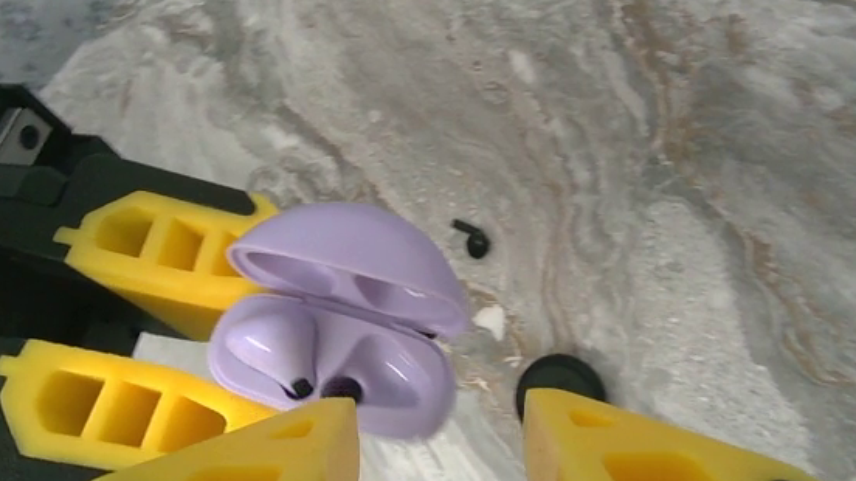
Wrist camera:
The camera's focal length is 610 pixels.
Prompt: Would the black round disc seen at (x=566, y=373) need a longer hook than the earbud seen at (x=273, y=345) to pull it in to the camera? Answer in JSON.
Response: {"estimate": "yes"}

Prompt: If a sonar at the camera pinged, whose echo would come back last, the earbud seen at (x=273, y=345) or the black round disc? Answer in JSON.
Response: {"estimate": "the black round disc"}

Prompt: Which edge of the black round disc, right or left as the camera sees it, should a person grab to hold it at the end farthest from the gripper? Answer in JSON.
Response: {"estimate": "right"}

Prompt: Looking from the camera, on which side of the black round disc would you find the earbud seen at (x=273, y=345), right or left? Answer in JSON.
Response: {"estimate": "left"}

